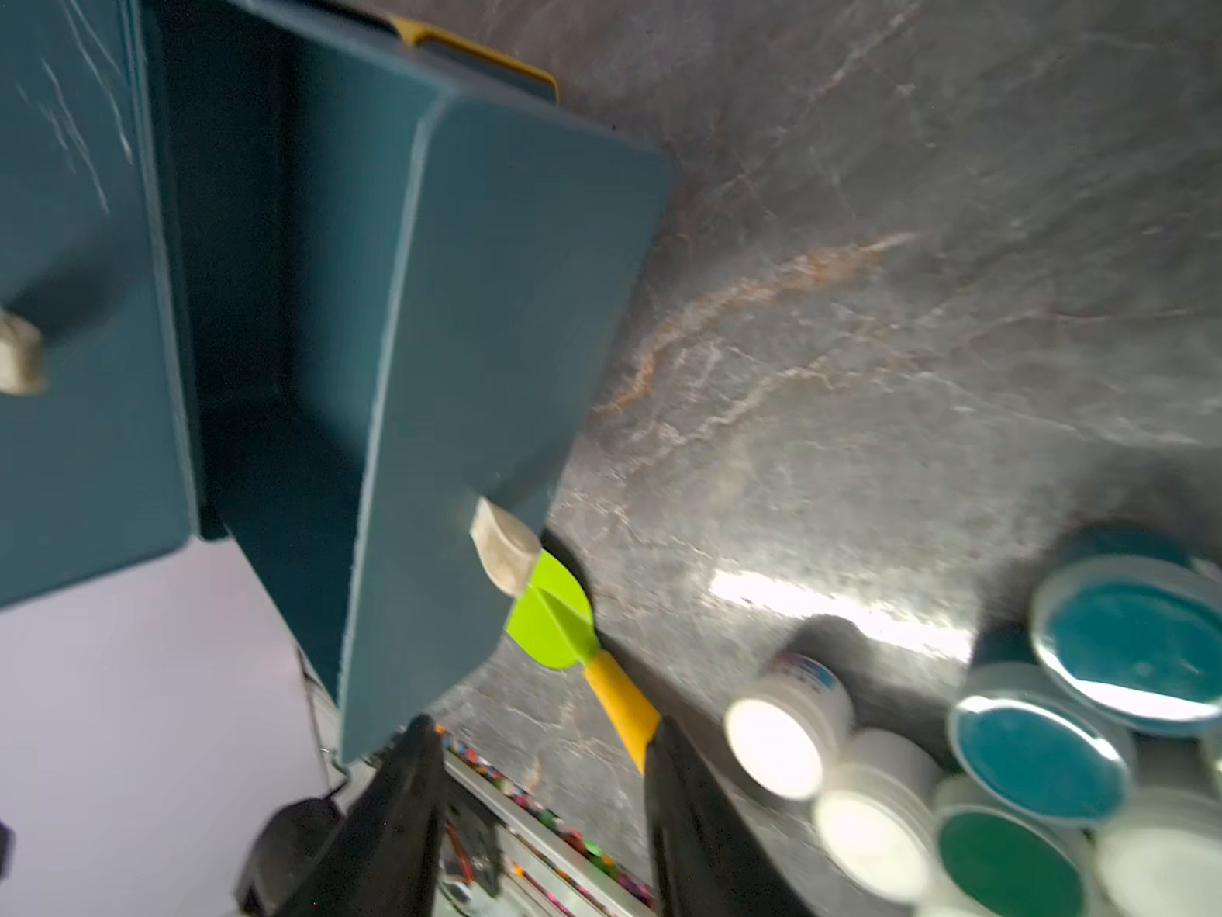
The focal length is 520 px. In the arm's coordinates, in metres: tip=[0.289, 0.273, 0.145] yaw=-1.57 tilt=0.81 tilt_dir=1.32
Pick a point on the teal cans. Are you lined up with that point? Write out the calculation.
Teal cans: pixel (1144, 645)
Where the gripper would land, going straight down: (813, 526)
Offset right in the picture: about 0.076 m
Offset up in the picture: about 0.008 m (as if seen from straight overhead; perspective puts the point's pixel below the landing spot)
Picture right, in the arm's axes = (cos(yaw), sin(yaw)) = (cos(-1.57), sin(-1.57)) = (0.001, -1.000)
Picture up, in the arm's axes = (-sin(yaw), cos(yaw)) = (1.000, 0.001)
Move = offset right * picture right + offset up * picture up = 0.076 * (0.001, -1.000) + 0.008 * (1.000, 0.001) = (0.008, -0.076) m
Goal = tip + move = (0.289, 0.273) + (0.008, -0.076) = (0.297, 0.197) m
Distance to move = sqrt(0.008^2 + (-0.076)^2) = 0.076 m
Lined up (within 0.02 m)? 0.076 >= 0.02, so no
